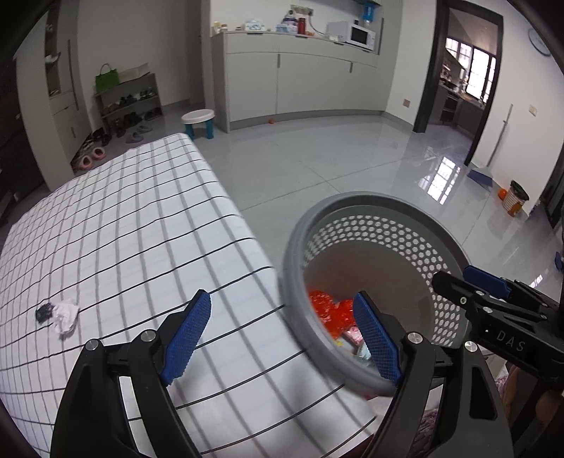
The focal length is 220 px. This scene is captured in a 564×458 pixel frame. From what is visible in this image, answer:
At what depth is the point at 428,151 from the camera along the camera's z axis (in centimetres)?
166.9

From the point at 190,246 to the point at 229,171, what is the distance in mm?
1019

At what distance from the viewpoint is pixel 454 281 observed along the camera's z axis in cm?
12.0

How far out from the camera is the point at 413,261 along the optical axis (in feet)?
1.031

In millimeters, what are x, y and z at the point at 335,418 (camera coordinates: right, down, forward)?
(44, 149, 125)

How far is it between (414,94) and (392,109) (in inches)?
15.90

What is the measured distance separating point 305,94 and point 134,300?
6.458ft

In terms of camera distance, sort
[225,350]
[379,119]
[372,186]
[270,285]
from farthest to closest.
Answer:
[379,119] → [372,186] → [270,285] → [225,350]

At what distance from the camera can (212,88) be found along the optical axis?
1.457 meters

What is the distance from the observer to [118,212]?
0.911 ft

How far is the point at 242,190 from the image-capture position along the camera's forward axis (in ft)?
3.431

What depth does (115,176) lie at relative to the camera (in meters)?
0.349

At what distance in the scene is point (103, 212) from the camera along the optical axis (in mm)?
276

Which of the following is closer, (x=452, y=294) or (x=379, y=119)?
(x=452, y=294)

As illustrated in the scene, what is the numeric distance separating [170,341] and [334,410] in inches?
5.82

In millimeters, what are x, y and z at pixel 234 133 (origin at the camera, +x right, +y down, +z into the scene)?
(-368, -795, 1521)

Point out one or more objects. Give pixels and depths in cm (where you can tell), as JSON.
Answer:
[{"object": "doorway", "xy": [458, 78]}, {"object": "shoe rack", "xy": [127, 102], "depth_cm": 168.3}, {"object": "dark scrap", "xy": [44, 313]}, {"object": "orange-striped bin", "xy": [515, 199]}, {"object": "microwave", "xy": [360, 35]}, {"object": "checked table", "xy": [123, 229], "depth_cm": 25.4}]

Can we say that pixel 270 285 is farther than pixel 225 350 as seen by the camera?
Yes
